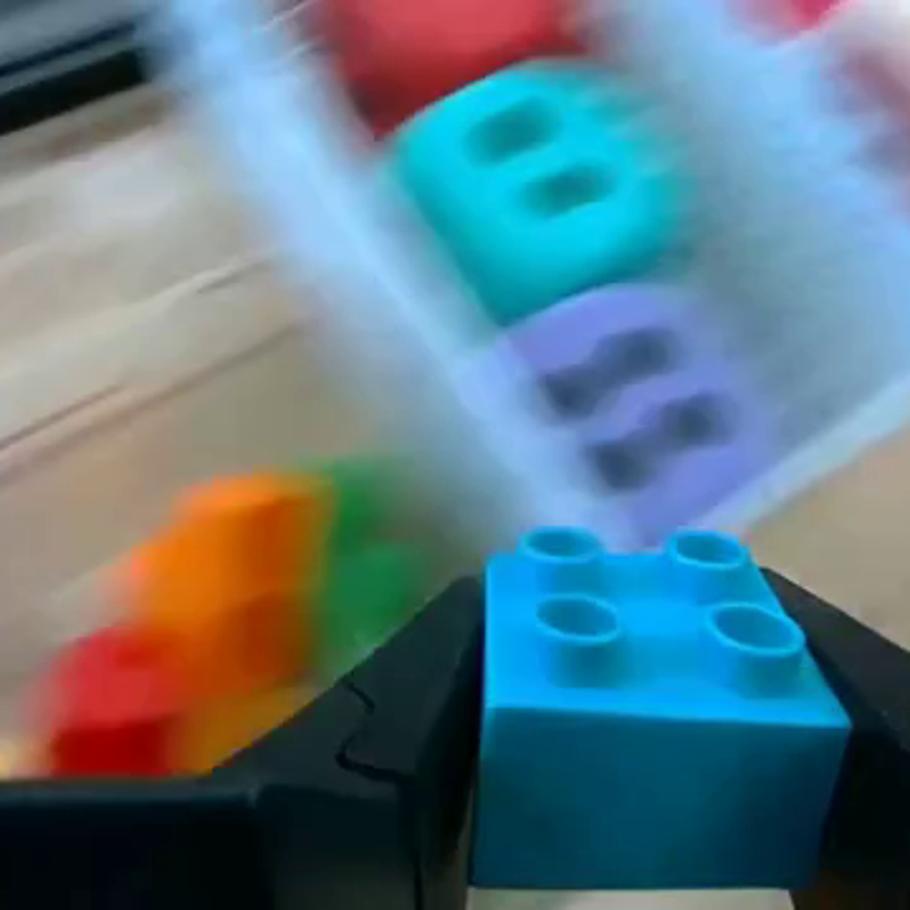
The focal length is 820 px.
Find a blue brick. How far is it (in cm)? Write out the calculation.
Pixel: (650, 696)
Opposite edges: (484, 707), (848, 714)
Span in the image = √((848 - 484)² + (714 - 707)²) = 364 px
Physical span ≈ 3.2 cm
Depth = focal length · physical span / span in the image = 820 · 3.2 / 364 = 7.2 cm
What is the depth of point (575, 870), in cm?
7.4
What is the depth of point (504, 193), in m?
0.261
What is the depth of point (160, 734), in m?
0.221
